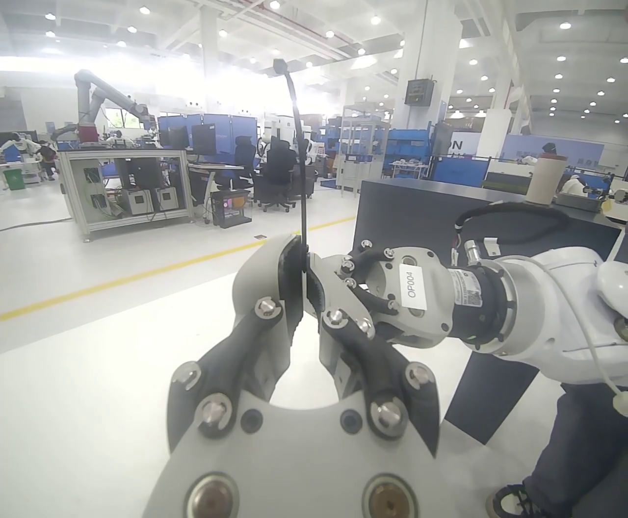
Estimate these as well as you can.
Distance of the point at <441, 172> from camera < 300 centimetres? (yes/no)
no
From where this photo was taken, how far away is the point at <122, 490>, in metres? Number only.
0.241
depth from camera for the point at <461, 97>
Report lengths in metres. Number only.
6.675
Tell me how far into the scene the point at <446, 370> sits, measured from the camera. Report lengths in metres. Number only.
0.416
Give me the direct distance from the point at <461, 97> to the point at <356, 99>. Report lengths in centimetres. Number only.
312.0
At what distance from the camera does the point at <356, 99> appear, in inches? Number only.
280.2
